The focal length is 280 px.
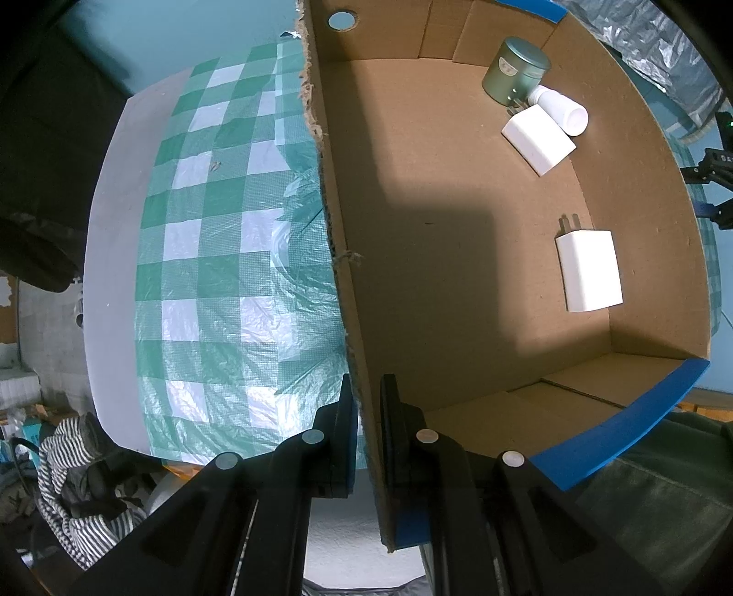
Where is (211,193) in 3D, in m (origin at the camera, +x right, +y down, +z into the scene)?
(-0.113, -0.086, 0.174)

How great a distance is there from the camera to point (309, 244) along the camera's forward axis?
0.174 meters

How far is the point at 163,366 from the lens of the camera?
0.552 feet

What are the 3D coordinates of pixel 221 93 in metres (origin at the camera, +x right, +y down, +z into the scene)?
(-0.133, -0.199, 0.177)

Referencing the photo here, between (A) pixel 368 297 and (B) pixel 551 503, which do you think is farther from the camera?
(A) pixel 368 297

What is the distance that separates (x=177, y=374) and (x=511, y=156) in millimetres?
306

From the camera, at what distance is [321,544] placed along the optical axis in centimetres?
16.7

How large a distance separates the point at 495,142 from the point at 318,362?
0.706 ft

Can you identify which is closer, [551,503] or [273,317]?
[551,503]

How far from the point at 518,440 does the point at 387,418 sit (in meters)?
0.064

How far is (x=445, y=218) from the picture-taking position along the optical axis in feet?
0.575

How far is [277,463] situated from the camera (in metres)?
0.064

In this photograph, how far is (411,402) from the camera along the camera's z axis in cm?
17.0

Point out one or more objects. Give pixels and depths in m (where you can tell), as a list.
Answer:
- white bottle (561,110): 0.144 m
- white plug charger (590,271): 0.151 m
- green checked cloth (220,257): 0.173 m
- bare grey strip (115,275)
- cardboard box (339,257)
- green tin (516,76)

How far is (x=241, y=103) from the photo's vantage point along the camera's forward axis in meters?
0.177

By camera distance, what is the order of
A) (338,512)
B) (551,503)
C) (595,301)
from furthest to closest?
1. (338,512)
2. (595,301)
3. (551,503)

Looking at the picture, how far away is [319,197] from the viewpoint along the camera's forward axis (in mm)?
174

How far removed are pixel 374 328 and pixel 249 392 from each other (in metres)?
0.093
